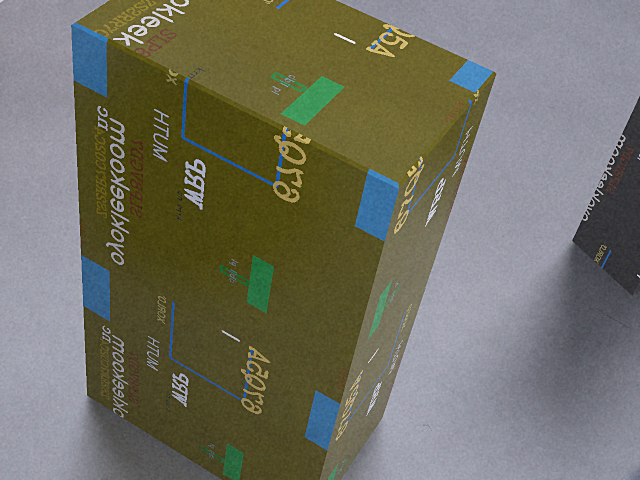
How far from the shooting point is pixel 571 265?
17.97 inches

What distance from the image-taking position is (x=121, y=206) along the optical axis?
289 mm

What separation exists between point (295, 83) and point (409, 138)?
0.033 metres

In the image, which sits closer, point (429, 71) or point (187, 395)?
point (429, 71)

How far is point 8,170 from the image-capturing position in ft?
1.467

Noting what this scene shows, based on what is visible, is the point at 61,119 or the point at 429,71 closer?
the point at 429,71

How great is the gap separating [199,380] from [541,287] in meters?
0.185

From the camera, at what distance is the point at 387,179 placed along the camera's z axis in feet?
0.752

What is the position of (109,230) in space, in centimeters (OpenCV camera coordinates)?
(-6.3, -0.3, 29.9)

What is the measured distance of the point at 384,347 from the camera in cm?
31.2

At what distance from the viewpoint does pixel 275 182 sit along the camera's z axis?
0.249m

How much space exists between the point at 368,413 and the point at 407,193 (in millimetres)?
129

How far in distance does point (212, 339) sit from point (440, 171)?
0.092m

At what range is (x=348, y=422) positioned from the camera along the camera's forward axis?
31.8cm

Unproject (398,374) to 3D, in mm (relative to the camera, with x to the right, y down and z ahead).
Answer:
(31, 54, 399)

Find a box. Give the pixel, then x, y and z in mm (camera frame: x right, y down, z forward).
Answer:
(260, 219), at (-16, -5, 260)

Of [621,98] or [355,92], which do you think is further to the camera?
[621,98]

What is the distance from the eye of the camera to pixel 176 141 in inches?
10.20
